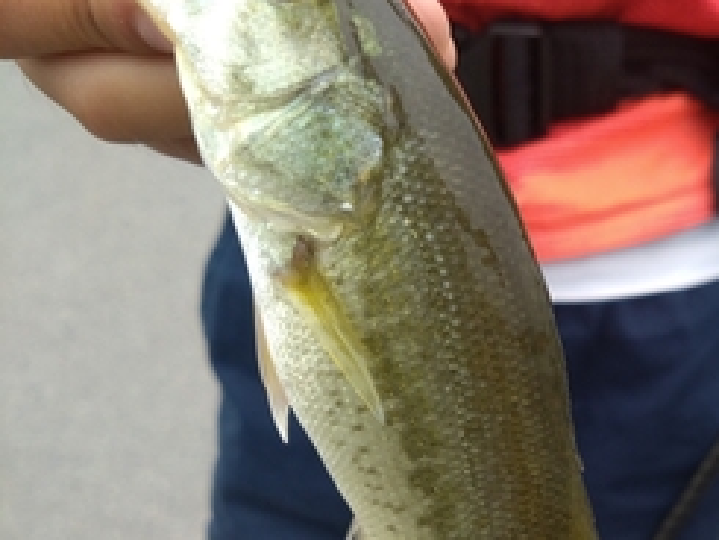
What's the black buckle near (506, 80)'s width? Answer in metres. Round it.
0.04 metres.
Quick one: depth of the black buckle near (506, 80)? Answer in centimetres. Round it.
100 centimetres.
